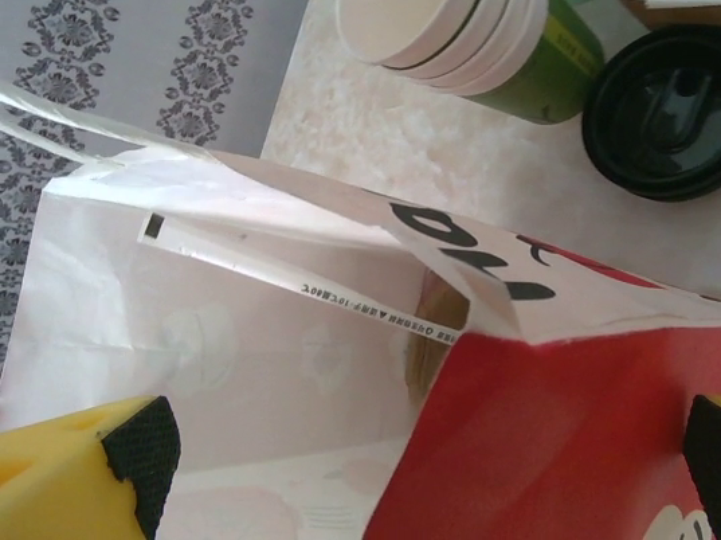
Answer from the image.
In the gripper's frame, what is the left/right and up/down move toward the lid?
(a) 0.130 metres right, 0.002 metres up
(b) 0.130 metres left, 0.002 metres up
a
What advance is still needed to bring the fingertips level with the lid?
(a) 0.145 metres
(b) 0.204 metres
b
